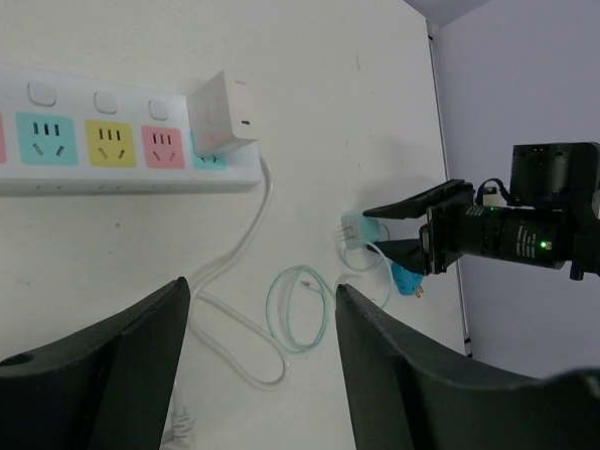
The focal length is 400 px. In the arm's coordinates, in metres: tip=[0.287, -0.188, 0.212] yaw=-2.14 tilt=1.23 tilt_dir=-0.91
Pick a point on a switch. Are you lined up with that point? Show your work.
Switch: pixel (41, 93)
Where the gripper would land if lowered vertically: (88, 307)
Error right in the image ≈ -0.056 m
Error up in the image ≈ 0.136 m
Image right, in the arm's axes = (cos(yaw), sin(yaw)) = (cos(-2.14), sin(-2.14)) = (-0.539, -0.842)
Image up, in the arm's axes = (-sin(yaw), cos(yaw)) = (0.842, -0.539)
Move = error right · image right + error up · image up = -0.056 · (-0.539, -0.842) + 0.136 · (0.842, -0.539) = (0.145, -0.026) m
Target = tip + move = (0.287, -0.188) + (0.145, -0.026) = (0.432, -0.214) m
Length of the move = √(0.145² + (-0.026)²) = 0.147 m
Lined up (within 0.02 m)? 0.147 ≥ 0.02, so no
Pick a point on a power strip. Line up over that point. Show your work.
Power strip: pixel (39, 131)
Where the gripper would land if lowered vertically: (88, 307)
Error right in the image ≈ -0.054 m
Error up in the image ≈ 0.110 m
Image right, in the arm's axes = (cos(yaw), sin(yaw)) = (cos(-2.14), sin(-2.14)) = (-0.539, -0.842)
Image up, in the arm's axes = (-sin(yaw), cos(yaw)) = (0.842, -0.539)
Move = error right · image right + error up · image up = -0.054 · (-0.539, -0.842) + 0.110 · (0.842, -0.539) = (0.122, -0.014) m
Target = tip + move = (0.287, -0.188) + (0.122, -0.014) = (0.409, -0.202) m
Length of the move = √(0.122² + (-0.014)²) = 0.123 m
Already lined up (within 0.02 m)? 0.123 ≥ 0.02, so no
